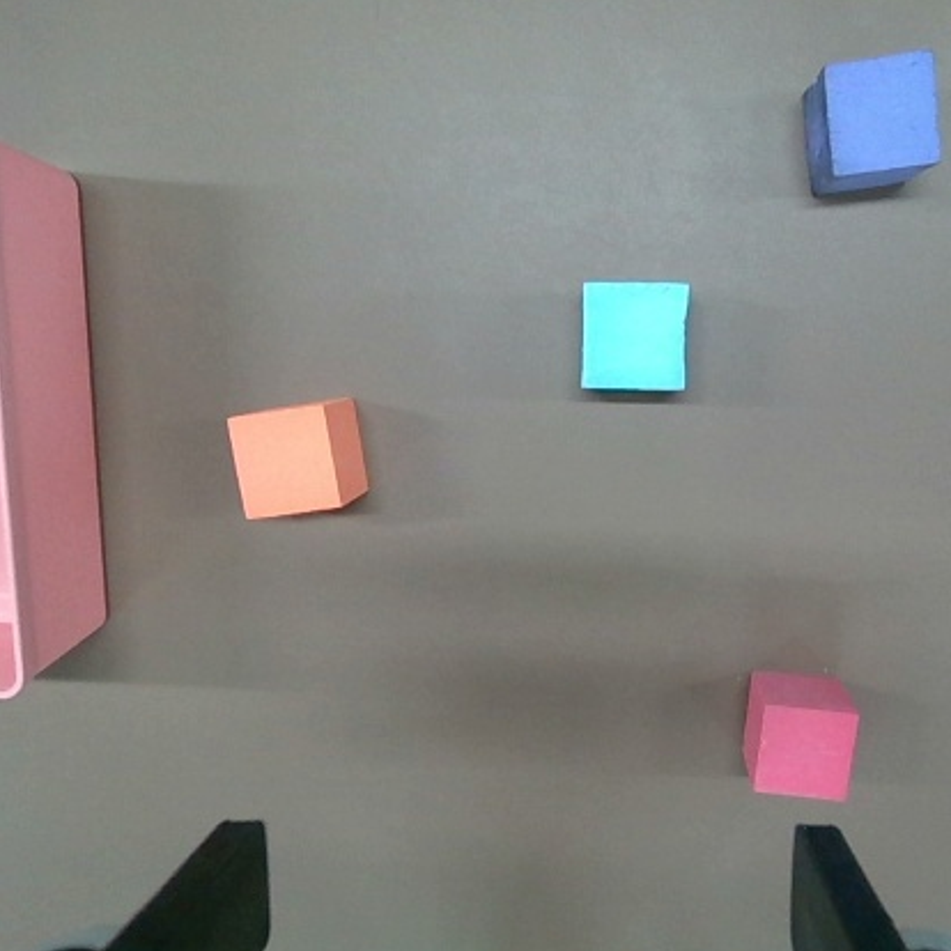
The red block at (800, 715) — how wide is it in reality?
Answer: Around 0.066 m.
